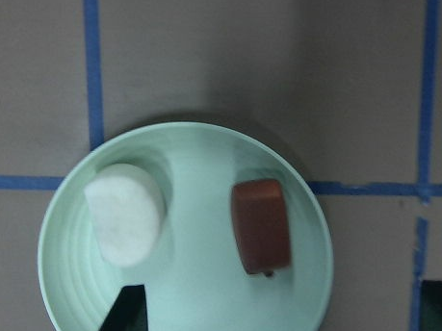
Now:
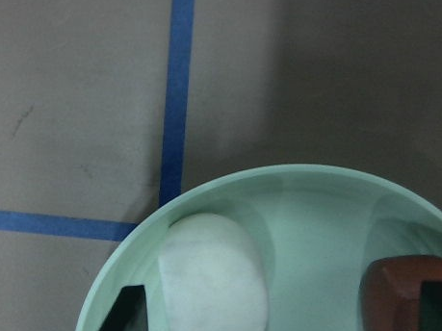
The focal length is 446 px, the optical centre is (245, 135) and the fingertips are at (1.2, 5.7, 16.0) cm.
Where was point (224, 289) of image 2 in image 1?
[128, 205]
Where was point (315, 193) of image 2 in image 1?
[193, 147]
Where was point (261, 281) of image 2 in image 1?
[152, 199]
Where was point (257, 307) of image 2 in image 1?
[151, 216]
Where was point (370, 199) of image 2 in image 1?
[228, 148]
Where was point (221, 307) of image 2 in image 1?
[127, 218]
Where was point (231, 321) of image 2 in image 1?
[135, 227]
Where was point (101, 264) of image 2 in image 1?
[50, 198]
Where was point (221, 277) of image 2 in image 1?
[125, 197]
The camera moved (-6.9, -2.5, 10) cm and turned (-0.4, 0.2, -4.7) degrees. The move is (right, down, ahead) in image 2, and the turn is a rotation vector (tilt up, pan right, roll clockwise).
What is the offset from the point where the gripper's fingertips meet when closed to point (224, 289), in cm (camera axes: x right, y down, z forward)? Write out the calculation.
Match in image 1: (128, 205)
Lens distortion: small
Corrected for the turn = (128, 205) rotated by (0.4, -0.2, 4.7) degrees = (121, 192)
Parallax in x = 121 − 224 = -103 px
Pixels from centre = 121 − 245 = -124 px
Depth = (focal length × move right − pixels from centre × move ahead) / parallax = (446 × (-6.9) − (-124) × 10) / (-103) = (-3077.4 − (-1240)) / (-103) = -1837.4 / (-103) = 17.8 cm
Right of the camera = (x − centre x) × depth / focal length = (224 − 245) × 17.8 / 446 = -0.8 cm
Down from the camera = (y − centre y) × depth / focal length = (289 − 135) × 17.8 / 446 = 6.1 cm
Offset = (right, down, depth) − fingertips = (-0.8, 6.1, 17.8) − (1.2, 5.7, 16.0) = (-2.0, 0.4, 1.8) cm
If I closed now, would that point be between the fingertips? no
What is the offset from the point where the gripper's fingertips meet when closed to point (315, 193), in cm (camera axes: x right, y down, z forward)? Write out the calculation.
Match in image 1: (193, 147)
Lens distortion: small
Corrected for the turn = (193, 147) rotated by (0.4, -0.2, 4.7) degrees = (191, 140)
Parallax in x = 191 − 315 = -124 px
Pixels from centre = 191 − 245 = -54 px
Depth = (focal length × move right − pixels from centre × move ahead) / parallax = (446 × (-6.9) − (-54) × 10) / (-124) = (-3077.4 − (-540)) / (-124) = -2537.4 / (-124) = 20.5 cm
Right of the camera = (x − centre x) × depth / focal length = (315 − 245) × 20.5 / 446 = 3.2 cm
Down from the camera = (y − centre y) × depth / focal length = (193 − 135) × 20.5 / 446 = 2.7 cm
Offset = (right, down, depth) − fingertips = (3.2, 2.7, 20.5) − (1.2, 5.7, 16.0) = (2.0, -3.0, 4.5) cm
If I closed now, would that point be between the fingertips? no
